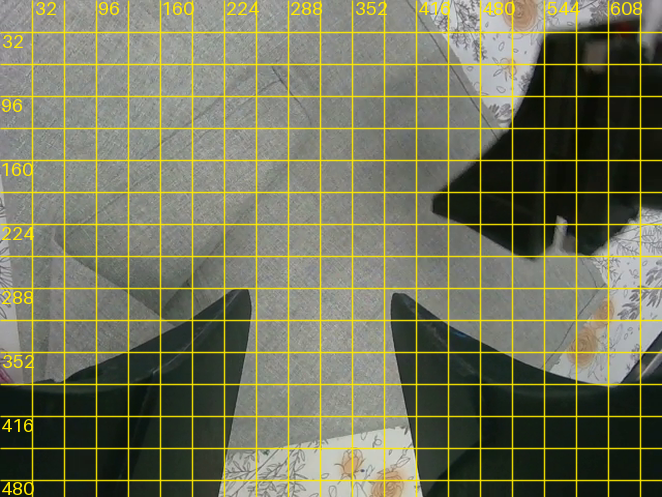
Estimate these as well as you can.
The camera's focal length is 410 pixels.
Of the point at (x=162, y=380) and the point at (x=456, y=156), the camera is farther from the point at (x=456, y=156).
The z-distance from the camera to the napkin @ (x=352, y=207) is 0.29 m.
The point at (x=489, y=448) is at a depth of 0.06 m.
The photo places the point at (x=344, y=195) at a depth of 0.29 m.
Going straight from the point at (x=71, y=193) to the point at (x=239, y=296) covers 0.16 m.
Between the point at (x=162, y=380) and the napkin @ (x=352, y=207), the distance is 0.23 m.
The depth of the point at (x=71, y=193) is 0.23 m.
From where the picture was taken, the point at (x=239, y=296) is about 0.13 m away.
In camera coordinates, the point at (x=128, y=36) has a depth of 0.24 m.
